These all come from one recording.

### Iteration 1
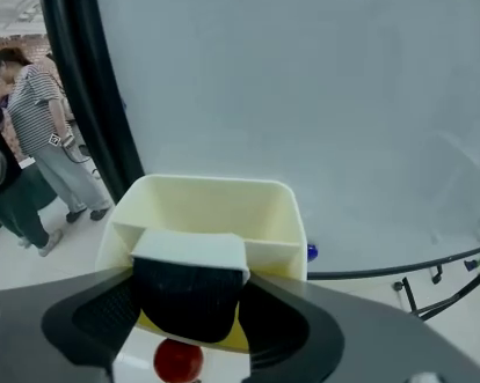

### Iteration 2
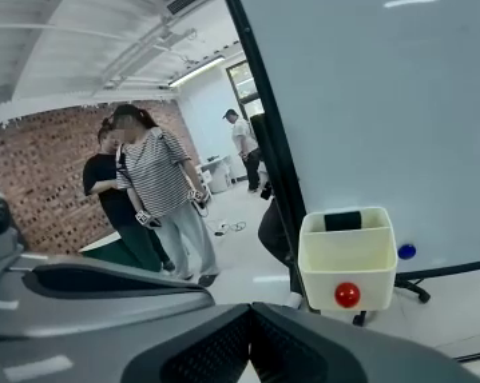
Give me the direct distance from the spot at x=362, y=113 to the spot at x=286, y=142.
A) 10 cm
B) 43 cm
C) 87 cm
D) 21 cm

A

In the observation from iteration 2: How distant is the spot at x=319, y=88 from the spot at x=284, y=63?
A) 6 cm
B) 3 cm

A

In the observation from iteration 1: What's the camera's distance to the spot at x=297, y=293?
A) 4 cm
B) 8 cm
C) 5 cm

B

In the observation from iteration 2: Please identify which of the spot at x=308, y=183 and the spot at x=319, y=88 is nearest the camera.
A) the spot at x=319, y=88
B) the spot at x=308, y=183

A

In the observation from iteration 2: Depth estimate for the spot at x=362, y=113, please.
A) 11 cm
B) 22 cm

B

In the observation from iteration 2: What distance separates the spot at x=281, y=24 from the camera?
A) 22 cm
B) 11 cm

A

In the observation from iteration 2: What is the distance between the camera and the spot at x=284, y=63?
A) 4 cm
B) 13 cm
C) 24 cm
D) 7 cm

C

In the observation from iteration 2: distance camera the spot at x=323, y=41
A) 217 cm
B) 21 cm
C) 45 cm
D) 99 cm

B

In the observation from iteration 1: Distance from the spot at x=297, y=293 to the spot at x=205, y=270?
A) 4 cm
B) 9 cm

A

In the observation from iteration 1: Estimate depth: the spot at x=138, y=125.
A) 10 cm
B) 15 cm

A

